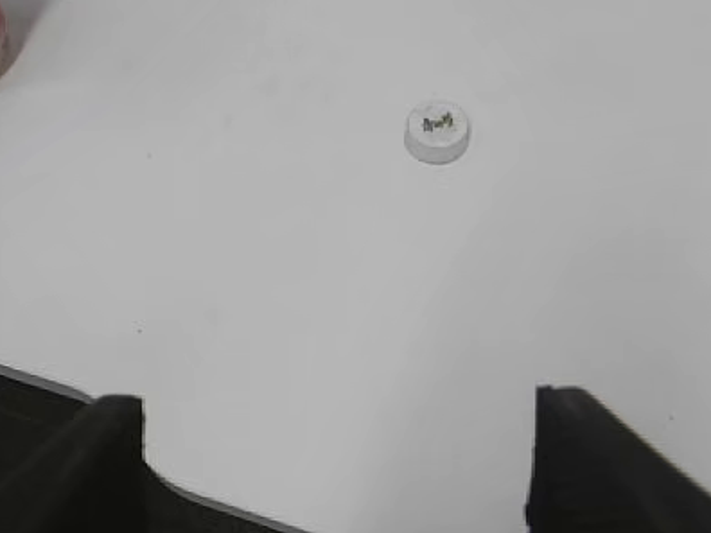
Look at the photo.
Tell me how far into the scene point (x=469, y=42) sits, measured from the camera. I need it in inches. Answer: 17.1
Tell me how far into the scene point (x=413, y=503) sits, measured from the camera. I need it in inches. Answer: 12.9
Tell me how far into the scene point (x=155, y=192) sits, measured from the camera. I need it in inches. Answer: 15.6
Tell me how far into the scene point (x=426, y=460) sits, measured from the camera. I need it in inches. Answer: 13.2
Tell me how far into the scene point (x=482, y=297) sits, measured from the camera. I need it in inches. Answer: 14.5
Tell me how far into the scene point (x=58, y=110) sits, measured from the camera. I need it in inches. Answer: 16.5
